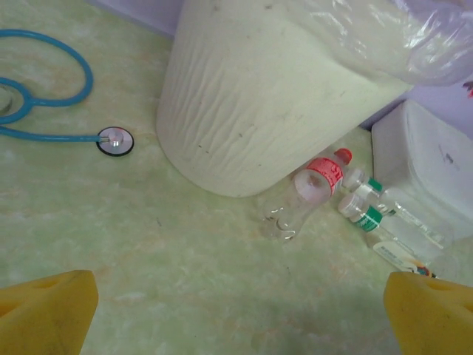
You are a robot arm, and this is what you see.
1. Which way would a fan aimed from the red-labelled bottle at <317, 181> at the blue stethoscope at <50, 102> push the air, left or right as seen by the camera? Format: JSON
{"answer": "left"}
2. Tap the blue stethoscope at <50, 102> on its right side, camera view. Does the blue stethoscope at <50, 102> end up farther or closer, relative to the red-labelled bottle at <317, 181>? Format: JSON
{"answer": "farther"}
